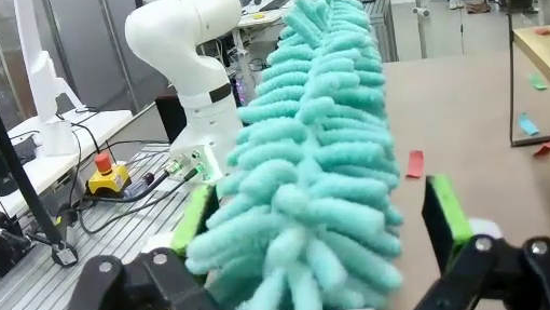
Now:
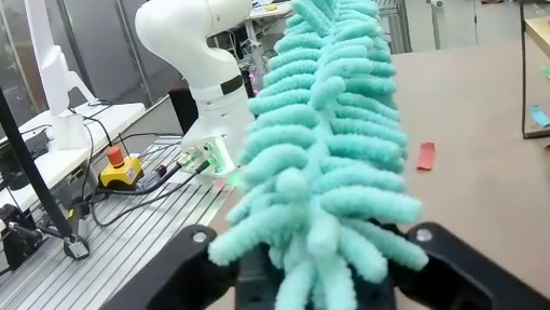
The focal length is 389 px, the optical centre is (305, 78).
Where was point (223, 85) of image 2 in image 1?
[212, 93]
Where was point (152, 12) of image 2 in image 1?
[142, 19]
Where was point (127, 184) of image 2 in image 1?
[115, 191]
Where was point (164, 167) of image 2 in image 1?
[152, 175]
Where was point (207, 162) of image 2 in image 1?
[195, 170]
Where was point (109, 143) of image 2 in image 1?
[96, 149]
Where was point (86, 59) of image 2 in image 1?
[73, 65]
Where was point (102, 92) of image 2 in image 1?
[88, 98]
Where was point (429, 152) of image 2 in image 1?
[418, 160]
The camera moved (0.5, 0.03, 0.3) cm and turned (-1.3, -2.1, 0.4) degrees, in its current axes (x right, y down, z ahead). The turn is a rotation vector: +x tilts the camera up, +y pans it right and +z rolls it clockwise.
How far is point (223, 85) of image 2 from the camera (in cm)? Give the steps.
Match in image 1: (212, 93)
Lens distortion: small
Corrected for the turn = (212, 93) rotated by (1.3, 2.1, -0.4) degrees = (227, 85)
Shift in x = 227 − 223 = 4 px, too small to triangulate
Estimated depth ≈ 76.6 cm
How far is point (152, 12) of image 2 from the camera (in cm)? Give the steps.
Match in image 1: (142, 19)
Lens distortion: too large to triangulate
Estimated depth ≈ 66.9 cm
